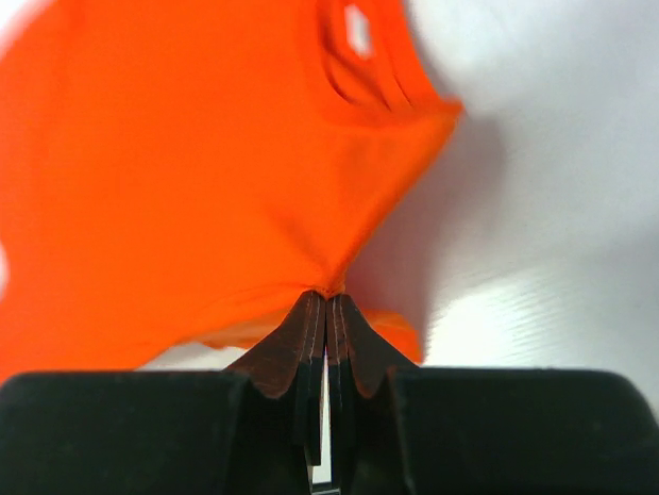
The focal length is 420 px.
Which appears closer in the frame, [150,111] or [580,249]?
[580,249]

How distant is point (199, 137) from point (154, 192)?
57 millimetres

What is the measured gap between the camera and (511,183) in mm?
246

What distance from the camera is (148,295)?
1.083ft

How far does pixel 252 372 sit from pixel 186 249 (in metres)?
0.26

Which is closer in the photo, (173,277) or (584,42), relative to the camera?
(584,42)

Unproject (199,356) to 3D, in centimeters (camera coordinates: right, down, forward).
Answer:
(-10.2, 8.5, 32.7)

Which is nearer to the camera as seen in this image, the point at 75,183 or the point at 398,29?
the point at 398,29

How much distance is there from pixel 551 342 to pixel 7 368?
1.442 ft

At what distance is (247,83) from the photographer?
0.924 ft

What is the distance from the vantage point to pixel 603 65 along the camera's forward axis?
216 mm

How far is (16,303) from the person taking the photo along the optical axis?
1.187ft

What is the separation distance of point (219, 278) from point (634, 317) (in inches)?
10.25

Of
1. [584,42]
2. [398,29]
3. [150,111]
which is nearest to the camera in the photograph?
[584,42]

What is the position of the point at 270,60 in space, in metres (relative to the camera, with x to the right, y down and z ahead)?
(-0.039, -0.124, 0.274)

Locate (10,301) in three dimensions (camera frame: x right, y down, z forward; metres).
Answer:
(-0.282, 0.048, 0.364)

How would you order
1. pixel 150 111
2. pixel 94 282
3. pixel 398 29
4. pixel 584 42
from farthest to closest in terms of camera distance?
pixel 94 282
pixel 150 111
pixel 398 29
pixel 584 42

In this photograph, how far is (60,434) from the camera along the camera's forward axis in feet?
0.10

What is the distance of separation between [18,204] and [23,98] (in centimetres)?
8.6

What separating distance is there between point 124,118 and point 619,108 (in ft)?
1.05

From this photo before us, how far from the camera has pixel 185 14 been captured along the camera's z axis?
0.28 metres

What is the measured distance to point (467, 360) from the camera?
0.899 ft

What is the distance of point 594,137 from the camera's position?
22.3 centimetres
